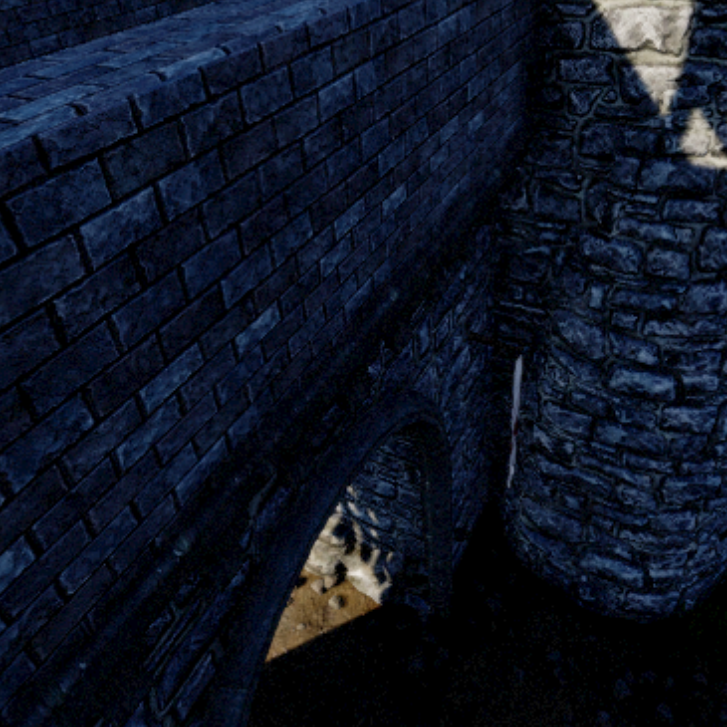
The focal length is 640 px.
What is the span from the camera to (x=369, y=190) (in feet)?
15.9

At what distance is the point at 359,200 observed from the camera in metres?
4.74

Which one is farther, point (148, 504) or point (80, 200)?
point (148, 504)

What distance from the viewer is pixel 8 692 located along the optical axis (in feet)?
10.7

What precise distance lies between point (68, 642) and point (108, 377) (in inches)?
54.0

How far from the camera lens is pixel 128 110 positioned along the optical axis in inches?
107

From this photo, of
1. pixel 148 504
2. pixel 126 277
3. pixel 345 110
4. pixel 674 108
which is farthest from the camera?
pixel 674 108

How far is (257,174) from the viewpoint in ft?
11.9

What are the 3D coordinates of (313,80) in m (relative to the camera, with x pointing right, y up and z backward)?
(-0.31, 1.79, -3.80)

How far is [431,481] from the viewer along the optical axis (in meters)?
9.97

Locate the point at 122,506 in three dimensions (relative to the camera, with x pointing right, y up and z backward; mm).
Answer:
(-1242, -709, -3537)

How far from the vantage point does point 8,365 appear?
2675mm

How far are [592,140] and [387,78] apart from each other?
15.1ft

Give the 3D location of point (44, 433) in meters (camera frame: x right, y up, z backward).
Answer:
(-1.39, -0.28, -2.94)

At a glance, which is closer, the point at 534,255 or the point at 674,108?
the point at 674,108

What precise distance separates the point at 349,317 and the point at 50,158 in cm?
293

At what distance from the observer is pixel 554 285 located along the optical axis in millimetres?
9863

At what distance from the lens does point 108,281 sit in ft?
9.71

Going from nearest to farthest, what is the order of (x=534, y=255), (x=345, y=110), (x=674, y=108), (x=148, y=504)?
(x=148, y=504) < (x=345, y=110) < (x=674, y=108) < (x=534, y=255)

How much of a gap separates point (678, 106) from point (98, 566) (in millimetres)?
7562

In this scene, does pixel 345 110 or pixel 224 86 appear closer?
pixel 224 86

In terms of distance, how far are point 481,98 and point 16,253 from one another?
5211mm

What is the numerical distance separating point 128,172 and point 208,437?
5.70 ft
